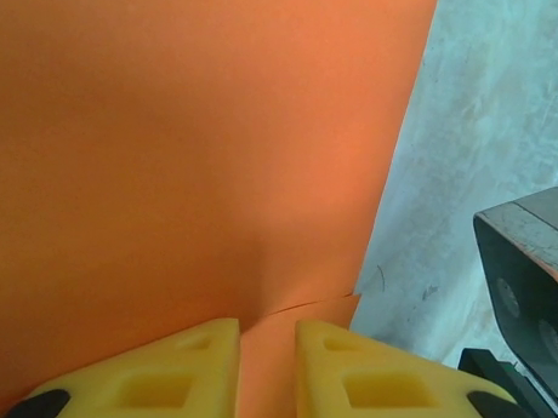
Determine the lateral and vertical displacement of the end effector required to align it with the orange sheet at column 208, row 36 in the gripper's own frame.
left 9 mm; up 58 mm
Report the depth value at the orange sheet at column 208, row 36.
about 71 mm
